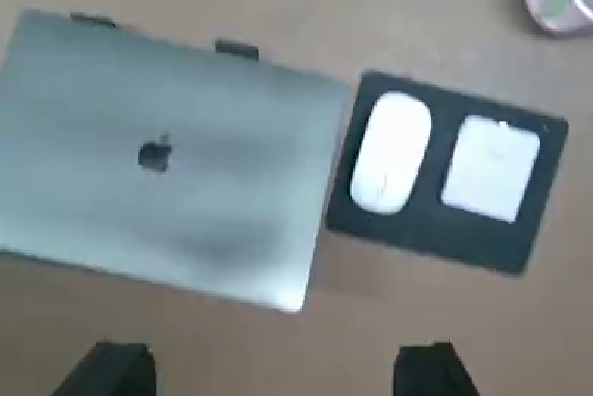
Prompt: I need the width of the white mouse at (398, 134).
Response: That'd be about 5.7 cm.

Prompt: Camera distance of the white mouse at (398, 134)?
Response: It's roughly 52.6 cm from the lens.

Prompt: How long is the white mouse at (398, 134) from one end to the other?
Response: It's 11.5 cm long.

